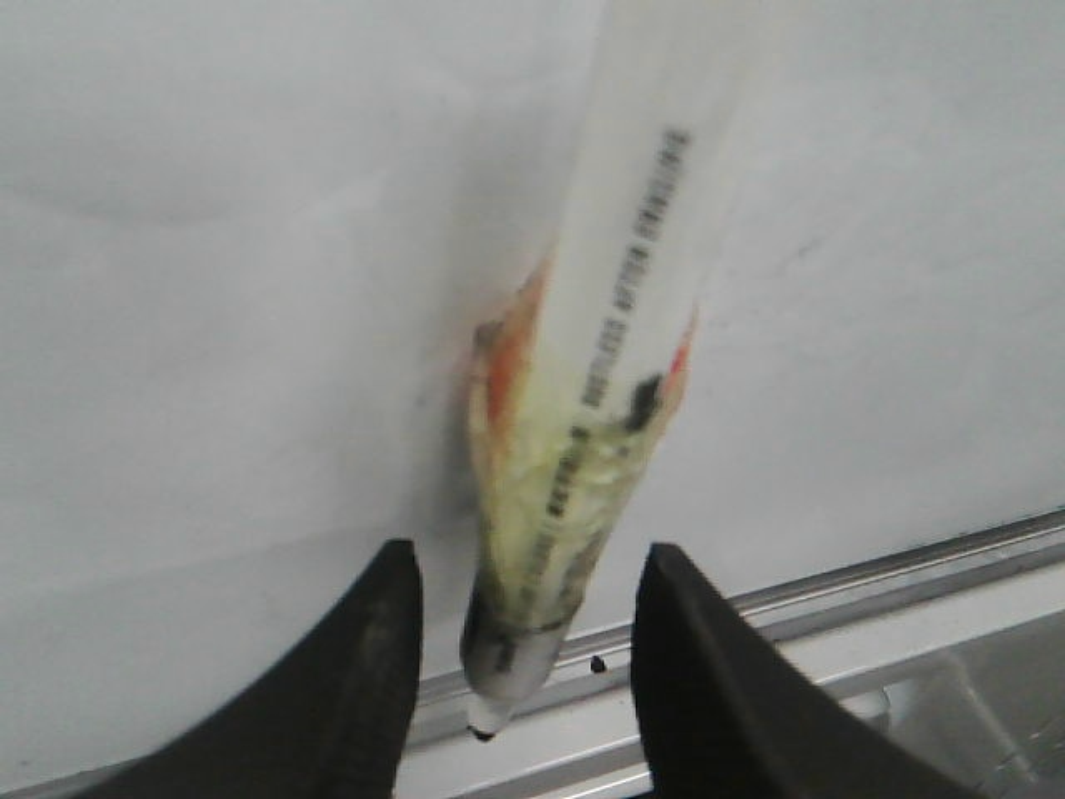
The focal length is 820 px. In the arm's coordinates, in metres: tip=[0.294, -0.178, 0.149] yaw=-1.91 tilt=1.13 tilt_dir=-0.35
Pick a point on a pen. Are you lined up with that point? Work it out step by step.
Pen: pixel (624, 333)
Where the gripper would land, going straight down: (530, 599)
Gap right in the picture ≈ 0.005 m
Gap up in the picture ≈ -0.002 m
Picture right, in the arm's axes = (cos(yaw), sin(yaw)) = (cos(-1.91), sin(-1.91)) = (-0.333, -0.943)
Picture up, in the arm's axes = (-sin(yaw), cos(yaw)) = (0.943, -0.333)
Move = gap right × picture right + gap up × picture up = 0.005 × (-0.333, -0.943) + (-0.002) × (0.943, -0.333) = (-0.004, -0.004) m
New position = tip + move = (0.294, -0.178) + (-0.004, -0.004) = (0.290, -0.182) m
Length of the move = √((-0.004)² + (-0.004)²) = 0.006 m
Lined up (within 0.02 m)? 0.006 < 0.02, so yes
